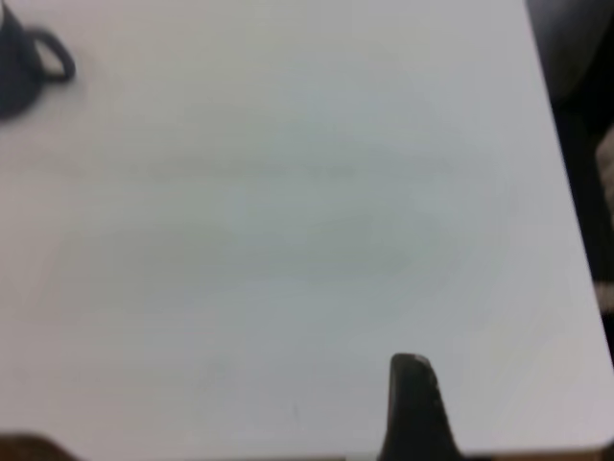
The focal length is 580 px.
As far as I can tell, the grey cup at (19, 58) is fifty centimetres from the camera.
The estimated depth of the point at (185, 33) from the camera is sixty centimetres.
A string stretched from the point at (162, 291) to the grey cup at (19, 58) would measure twenty-three centimetres.
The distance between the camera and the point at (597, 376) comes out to forty-six centimetres.
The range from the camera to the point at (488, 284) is fifty centimetres.
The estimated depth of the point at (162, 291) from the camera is forty-nine centimetres.
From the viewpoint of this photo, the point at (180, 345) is forty-seven centimetres away.
